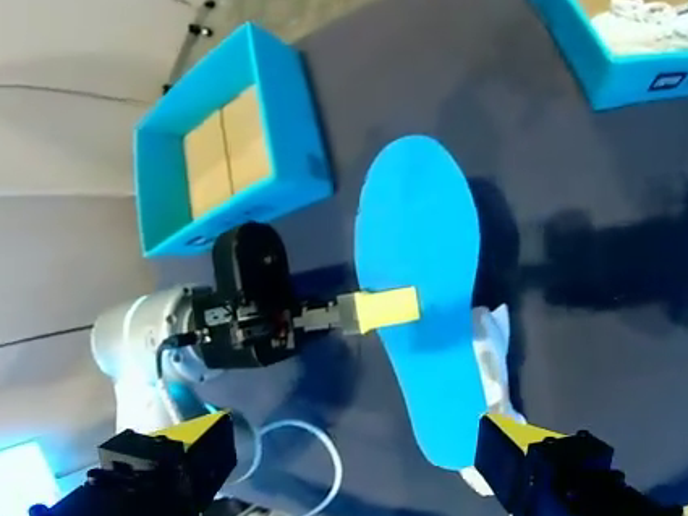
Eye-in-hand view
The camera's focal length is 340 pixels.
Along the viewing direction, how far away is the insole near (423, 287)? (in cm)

Roughly 22 cm from the viewpoint.

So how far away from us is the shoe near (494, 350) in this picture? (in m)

Looks like 0.34 m.

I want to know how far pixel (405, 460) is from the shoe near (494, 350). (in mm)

Close to 287 mm.

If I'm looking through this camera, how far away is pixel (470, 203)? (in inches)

The camera is 9 in from pixel (470, 203).

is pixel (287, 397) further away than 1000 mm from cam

No.

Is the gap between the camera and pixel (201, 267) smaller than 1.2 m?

Yes.

